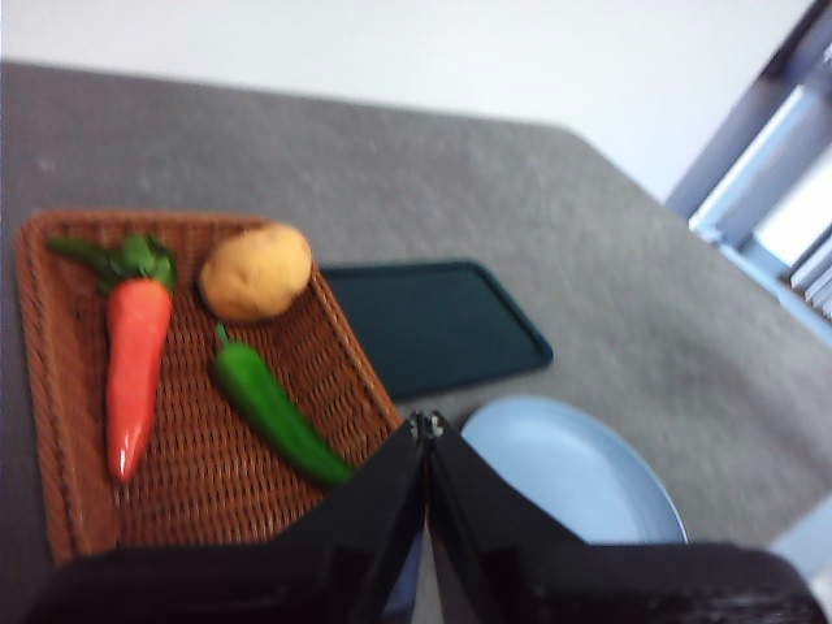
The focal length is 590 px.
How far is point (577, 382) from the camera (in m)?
0.60
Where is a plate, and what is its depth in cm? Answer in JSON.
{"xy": [567, 462], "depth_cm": 51.0}
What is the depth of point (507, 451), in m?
0.49
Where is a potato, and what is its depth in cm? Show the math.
Location: (258, 269)
Edges: (200, 290), (311, 258)
Apparent span = √((311 − 200)² + (290 − 258)²) = 116 px
True span ≈ 8.3 cm
Distance = focal length × true span ÷ apparent span = 590 × 8.3 ÷ 116 = 42.2 cm
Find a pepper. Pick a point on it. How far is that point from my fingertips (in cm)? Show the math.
Where the fingertips would meet: at (430, 454), depth ≈ 12.3 cm
Pepper: at (247, 382), depth ≈ 38.7 cm
Forward = object depth − fingertip depth = 38.7 − 12.3 = 26.4 cm
Right of the fingertips ≈ -11.8 cm
Down from the fingertips ≈ 1.6 cm
Total distance = √(forward² + right² + down²) = √(26.4² + (-11.8)² + 1.6²) = 29.0 cm
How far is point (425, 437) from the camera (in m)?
0.12
